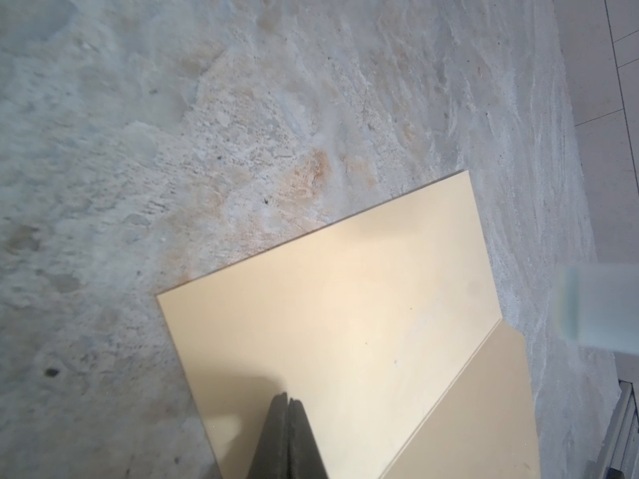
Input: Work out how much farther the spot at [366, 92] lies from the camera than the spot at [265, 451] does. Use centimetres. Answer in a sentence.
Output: Measured from the camera, the spot at [366, 92] sits behind the spot at [265, 451] by 9.2 cm.
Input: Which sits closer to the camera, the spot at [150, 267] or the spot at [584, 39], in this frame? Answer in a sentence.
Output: From the camera's viewpoint, the closer of the spot at [150, 267] and the spot at [584, 39] is the spot at [150, 267].
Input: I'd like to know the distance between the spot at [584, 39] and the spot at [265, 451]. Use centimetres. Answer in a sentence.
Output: The estimated distance from the spot at [265, 451] to the spot at [584, 39] is 73.0 cm.
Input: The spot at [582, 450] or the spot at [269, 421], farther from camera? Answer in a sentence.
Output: Given the spot at [582, 450] and the spot at [269, 421], the farther one from the lens is the spot at [582, 450].
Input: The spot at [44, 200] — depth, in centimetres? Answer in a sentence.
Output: The spot at [44, 200] sits 6.0 cm from the camera.
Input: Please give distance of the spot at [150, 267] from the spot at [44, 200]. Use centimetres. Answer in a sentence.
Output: The real-world distance between the spot at [150, 267] and the spot at [44, 200] is approximately 3.0 cm.
